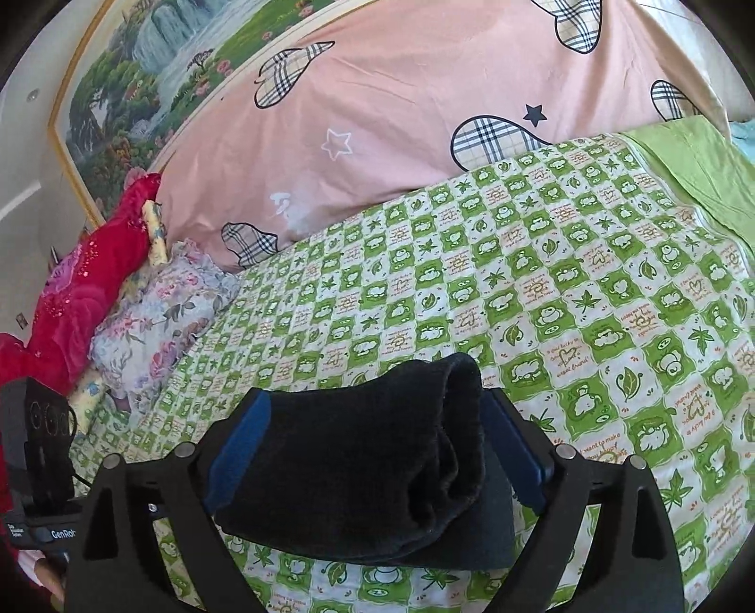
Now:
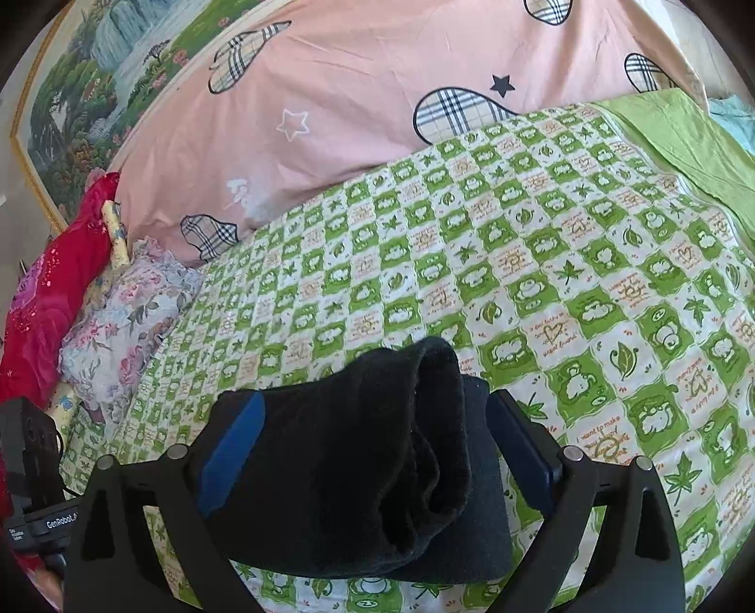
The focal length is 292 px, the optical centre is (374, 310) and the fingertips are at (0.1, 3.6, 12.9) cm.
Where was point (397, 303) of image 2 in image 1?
[429, 322]
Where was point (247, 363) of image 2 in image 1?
[283, 368]
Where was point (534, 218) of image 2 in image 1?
[559, 248]
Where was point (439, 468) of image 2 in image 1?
[457, 463]
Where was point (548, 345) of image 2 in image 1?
[562, 367]
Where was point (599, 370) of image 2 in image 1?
[605, 392]
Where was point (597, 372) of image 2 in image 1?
[603, 393]
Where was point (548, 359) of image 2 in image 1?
[561, 379]
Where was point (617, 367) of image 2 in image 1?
[622, 390]
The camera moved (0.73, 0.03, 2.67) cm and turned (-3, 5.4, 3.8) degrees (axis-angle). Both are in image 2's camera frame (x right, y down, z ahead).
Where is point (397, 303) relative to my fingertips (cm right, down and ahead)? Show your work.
Match in image 1: (429, 322)
Lens distortion: small
With the camera's turn undone = (429, 322) rotated by (3, -5.4, -3.8) degrees = (401, 304)
Parallax in x = 401 − 397 = 4 px, too small to triangulate
Estimated depth ≈ 29.8 cm
Right of the camera = (x − centre x) × depth / focal length = (397 − 374) × 29.8 / 292 = 2.3 cm
Down from the camera = (y − centre y) × depth / focal length = (303 − 310) × 29.8 / 292 = -0.7 cm
Offset = (right, down, depth) − fingertips = (2.3, -0.7, 29.8) − (0.1, 3.6, 12.9) = (2.2, -4.3, 16.9) cm
Is that point where the fingertips would close? no
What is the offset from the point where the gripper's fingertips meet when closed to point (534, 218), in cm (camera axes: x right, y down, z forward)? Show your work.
Match in image 1: (559, 248)
Lens distortion: too large to triangulate
Estimated depth ≈ 26.2 cm
Right of the camera ≈ 16.9 cm
Down from the camera ≈ -9.8 cm
Offset = (right, down, depth) − fingertips = (16.9, -9.8, 26.2) − (0.1, 3.6, 12.9) = (16.8, -13.4, 13.3) cm
Is that point where the fingertips would close? no
